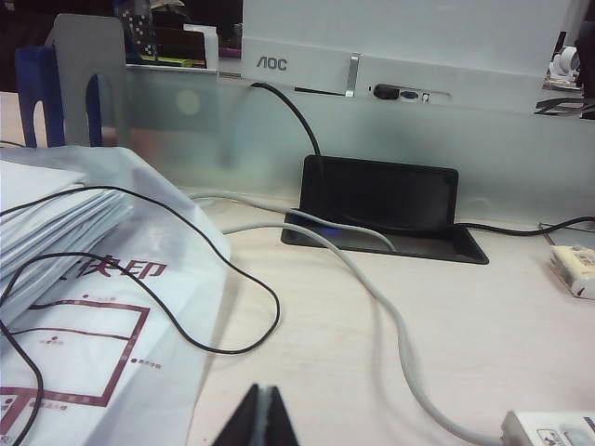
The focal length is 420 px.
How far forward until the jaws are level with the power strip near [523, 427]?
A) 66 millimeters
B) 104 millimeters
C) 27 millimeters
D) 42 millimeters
B) 104 millimeters
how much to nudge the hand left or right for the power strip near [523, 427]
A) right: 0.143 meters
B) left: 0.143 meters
A) right: 0.143 meters
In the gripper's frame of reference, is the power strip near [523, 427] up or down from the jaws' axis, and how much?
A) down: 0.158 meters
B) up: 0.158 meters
A) down: 0.158 meters
